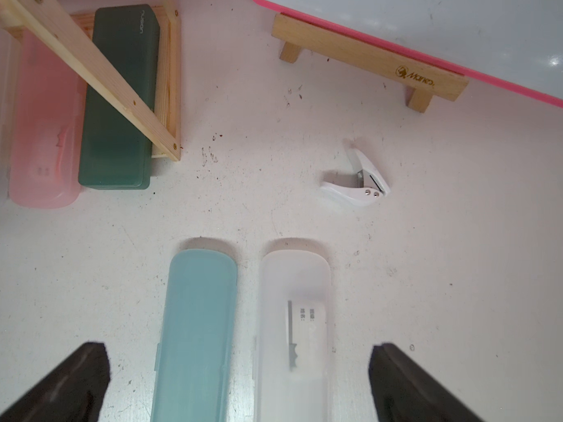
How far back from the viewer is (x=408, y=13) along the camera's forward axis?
26.6cm

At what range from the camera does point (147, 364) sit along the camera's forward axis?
0.290 meters

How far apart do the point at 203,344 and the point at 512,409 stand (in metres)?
0.304

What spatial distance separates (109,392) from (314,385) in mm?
222

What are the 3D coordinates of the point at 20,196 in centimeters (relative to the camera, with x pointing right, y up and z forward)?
(-29.4, 1.5, 27.0)

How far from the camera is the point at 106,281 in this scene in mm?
298

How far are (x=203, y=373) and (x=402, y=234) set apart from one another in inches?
9.86

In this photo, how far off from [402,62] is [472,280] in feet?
0.717

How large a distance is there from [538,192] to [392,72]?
0.654ft

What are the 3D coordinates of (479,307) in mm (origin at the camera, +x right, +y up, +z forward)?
(198, -90, 313)

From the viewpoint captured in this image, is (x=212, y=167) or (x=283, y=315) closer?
(x=283, y=315)

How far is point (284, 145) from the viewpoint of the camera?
0.328 meters

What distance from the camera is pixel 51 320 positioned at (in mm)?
288

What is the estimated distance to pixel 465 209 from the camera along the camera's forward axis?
1.070ft

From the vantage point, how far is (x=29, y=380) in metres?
0.279

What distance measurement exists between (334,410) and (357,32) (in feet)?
1.176

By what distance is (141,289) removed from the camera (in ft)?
0.982

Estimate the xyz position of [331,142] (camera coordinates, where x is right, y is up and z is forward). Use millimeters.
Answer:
(55, 76, 331)

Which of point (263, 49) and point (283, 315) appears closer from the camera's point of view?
point (283, 315)

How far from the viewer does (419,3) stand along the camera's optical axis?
0.259 m

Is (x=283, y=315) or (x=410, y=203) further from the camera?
(x=410, y=203)
